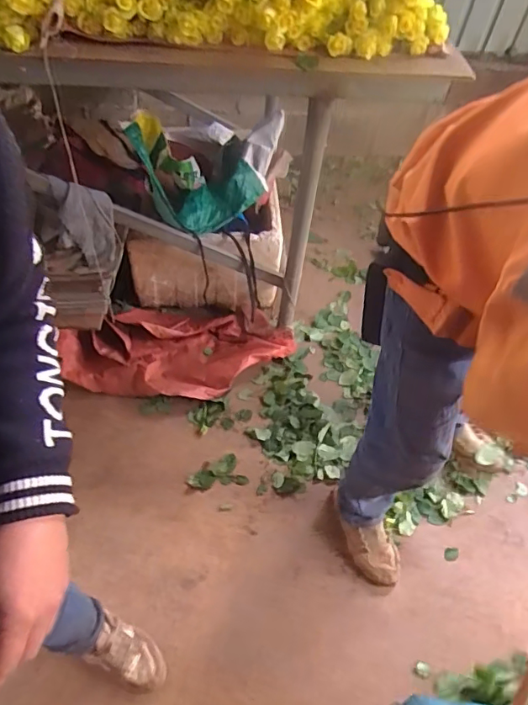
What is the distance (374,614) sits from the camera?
1165 millimetres

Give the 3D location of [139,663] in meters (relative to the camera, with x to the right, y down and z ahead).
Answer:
(-0.251, 0.629, 1.035)

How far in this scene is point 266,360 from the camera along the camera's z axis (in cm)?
153.0

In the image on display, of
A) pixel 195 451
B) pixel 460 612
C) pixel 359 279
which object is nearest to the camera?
pixel 460 612

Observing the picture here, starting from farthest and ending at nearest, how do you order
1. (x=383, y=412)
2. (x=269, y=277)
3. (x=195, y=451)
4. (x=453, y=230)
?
(x=269, y=277) > (x=195, y=451) > (x=383, y=412) > (x=453, y=230)

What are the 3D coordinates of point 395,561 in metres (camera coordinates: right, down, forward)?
(0.309, 0.491, 1.201)

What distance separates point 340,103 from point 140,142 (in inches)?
63.72

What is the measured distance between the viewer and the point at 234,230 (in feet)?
4.96

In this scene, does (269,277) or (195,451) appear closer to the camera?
(195,451)

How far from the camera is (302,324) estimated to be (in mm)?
1723

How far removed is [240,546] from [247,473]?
0.19 metres

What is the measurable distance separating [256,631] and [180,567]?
222 mm

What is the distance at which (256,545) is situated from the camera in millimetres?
1255

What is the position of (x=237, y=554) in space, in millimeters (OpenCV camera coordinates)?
(-64, 489, 1236)

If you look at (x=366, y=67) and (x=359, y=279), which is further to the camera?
(x=359, y=279)

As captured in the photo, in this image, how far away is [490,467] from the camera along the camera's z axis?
1.38 metres

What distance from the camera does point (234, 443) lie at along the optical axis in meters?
1.42

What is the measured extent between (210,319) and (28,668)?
1.03 metres

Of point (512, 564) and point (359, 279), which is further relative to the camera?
point (359, 279)

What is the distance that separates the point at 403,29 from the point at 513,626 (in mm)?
1321

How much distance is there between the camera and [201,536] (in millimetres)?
1249

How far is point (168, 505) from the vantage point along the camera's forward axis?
1.30 meters

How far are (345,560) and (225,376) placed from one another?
0.59 m
